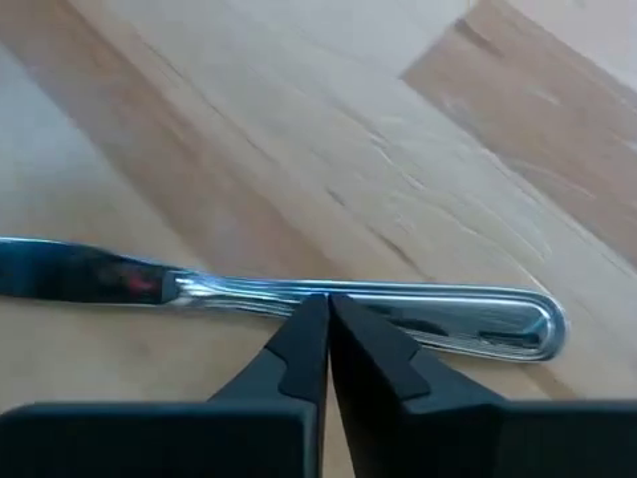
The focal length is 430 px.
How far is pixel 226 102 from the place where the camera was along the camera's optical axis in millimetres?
144

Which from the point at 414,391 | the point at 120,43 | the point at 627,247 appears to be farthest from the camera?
the point at 120,43

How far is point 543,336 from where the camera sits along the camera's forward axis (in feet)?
0.405

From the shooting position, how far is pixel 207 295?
0.128 meters

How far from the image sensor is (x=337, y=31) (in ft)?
0.482

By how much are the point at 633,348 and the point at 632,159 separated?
0.181ft

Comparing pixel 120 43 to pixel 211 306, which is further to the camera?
pixel 120 43

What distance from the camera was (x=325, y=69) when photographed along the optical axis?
144 millimetres

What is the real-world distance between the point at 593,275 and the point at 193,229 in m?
0.120

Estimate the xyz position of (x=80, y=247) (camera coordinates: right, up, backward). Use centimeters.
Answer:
(-7.7, -0.3, -13.4)

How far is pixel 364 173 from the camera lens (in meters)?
0.137

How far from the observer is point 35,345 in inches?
5.13

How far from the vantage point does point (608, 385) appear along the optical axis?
4.78 inches

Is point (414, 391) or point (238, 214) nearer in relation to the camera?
point (414, 391)

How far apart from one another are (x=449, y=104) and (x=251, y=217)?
0.238 feet

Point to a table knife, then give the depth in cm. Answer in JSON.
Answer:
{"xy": [224, 291], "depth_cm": 12.8}

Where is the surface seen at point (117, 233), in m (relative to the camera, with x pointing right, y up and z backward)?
(-0.066, 0.002, -0.136)

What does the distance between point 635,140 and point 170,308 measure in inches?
5.90
